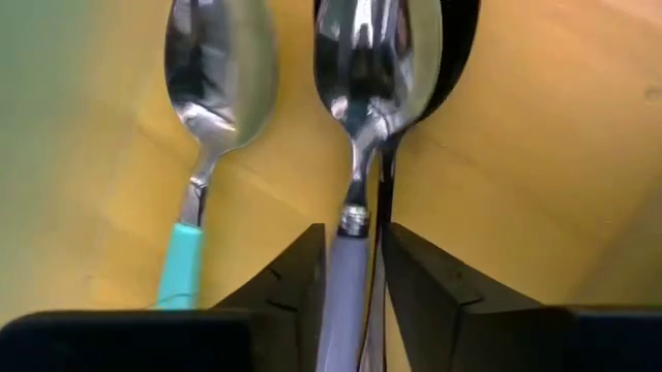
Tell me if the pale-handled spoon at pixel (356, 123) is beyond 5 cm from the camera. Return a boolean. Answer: true
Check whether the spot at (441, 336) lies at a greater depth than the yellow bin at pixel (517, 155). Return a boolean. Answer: false
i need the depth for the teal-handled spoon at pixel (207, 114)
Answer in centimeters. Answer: 10 cm
